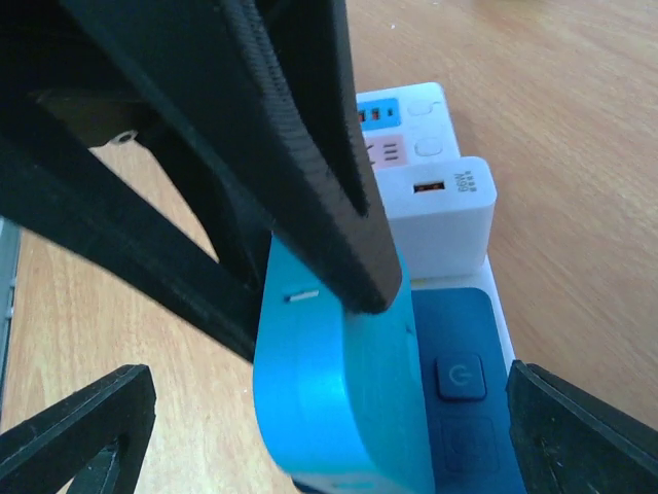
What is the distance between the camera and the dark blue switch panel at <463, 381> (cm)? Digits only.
10.9
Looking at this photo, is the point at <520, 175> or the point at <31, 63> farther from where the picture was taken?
point at <520, 175>
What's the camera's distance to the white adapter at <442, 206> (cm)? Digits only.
15.9
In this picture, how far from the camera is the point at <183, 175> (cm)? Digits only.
9.0
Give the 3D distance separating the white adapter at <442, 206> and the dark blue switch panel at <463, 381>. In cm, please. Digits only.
7.3
